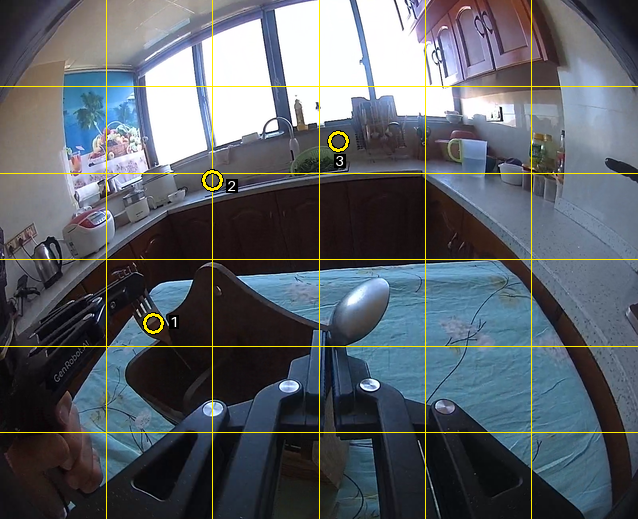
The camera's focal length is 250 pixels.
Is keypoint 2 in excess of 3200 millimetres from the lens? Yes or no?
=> no
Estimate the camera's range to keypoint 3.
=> ~1403 millimetres
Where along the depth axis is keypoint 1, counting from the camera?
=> ~143 millimetres
